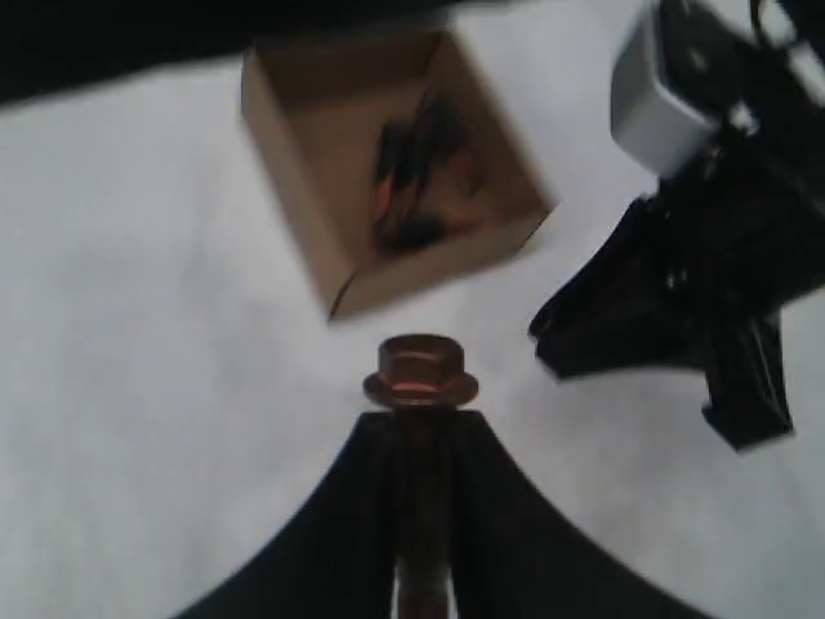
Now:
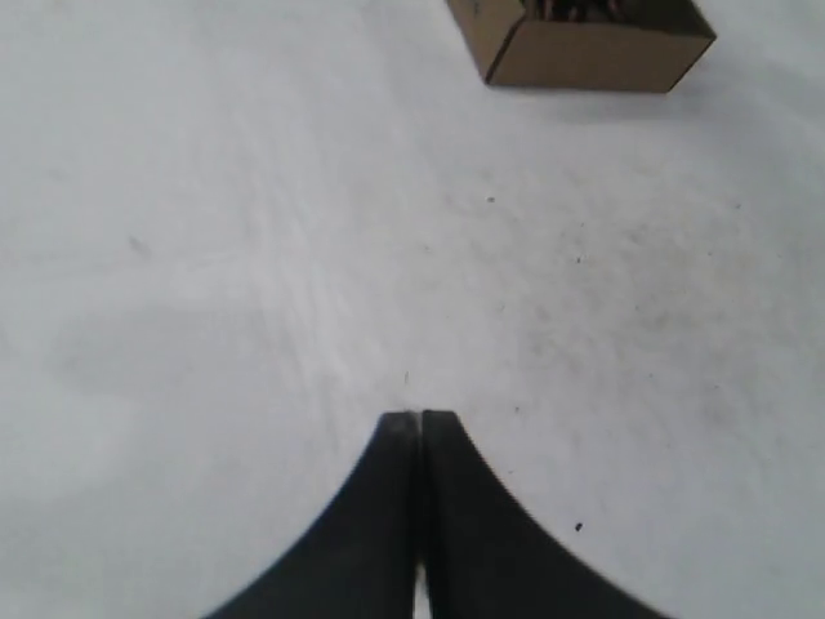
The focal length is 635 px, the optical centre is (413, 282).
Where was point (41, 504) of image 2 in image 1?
out of view
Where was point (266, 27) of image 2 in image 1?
[110, 399]
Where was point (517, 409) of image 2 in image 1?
out of view
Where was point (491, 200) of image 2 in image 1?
hidden
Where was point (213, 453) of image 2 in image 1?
out of view
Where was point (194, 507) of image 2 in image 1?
out of view
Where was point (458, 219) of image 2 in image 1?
hidden
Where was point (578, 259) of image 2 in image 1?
hidden
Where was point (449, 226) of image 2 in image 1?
hidden
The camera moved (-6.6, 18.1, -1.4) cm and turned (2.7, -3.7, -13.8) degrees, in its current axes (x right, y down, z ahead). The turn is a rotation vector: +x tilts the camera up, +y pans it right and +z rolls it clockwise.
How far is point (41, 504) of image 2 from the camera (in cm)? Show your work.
In image 1: out of view, so can't triangulate
Depth by eye ≈ 20.0 cm
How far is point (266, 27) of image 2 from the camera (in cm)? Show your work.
In image 1: (110, 399)
Lens distortion: small
With the camera's turn undone = (110, 399) rotated by (-2.7, 3.7, 13.8) degrees = (135, 357)
Shift in y = 357 - 27 = 330 px
Pixels from centre = 357 - 282 = 75 px
Depth = (focal length * move down - pixels from centre * move ahead) / shift = (635 * 18.1 - 75 * (-1.4)) / 330 = (11493.5 - (-105)) / 330 = 11598.5 / 330 = 35.1 cm
